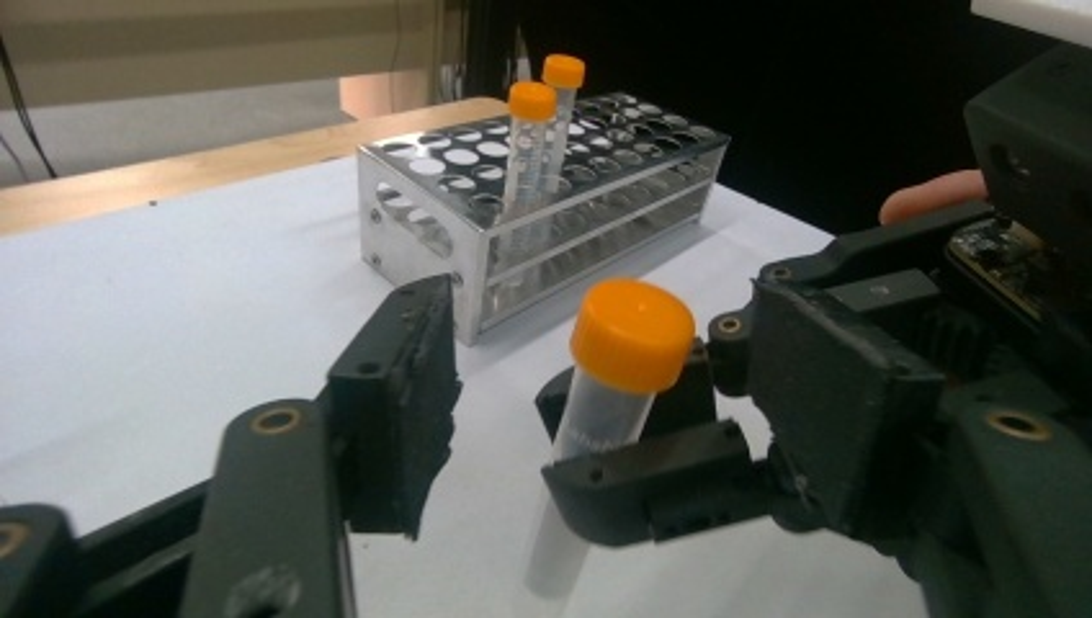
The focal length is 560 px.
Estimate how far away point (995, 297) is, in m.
0.115
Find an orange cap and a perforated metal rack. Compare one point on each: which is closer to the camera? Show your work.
Orange cap: at (632, 341), depth ≈ 9.5 cm
Perforated metal rack: at (642, 158), depth ≈ 34.9 cm
Compare the depths: 9.5 < 34.9
Answer: orange cap
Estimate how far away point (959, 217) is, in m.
0.136
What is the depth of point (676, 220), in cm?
41.1
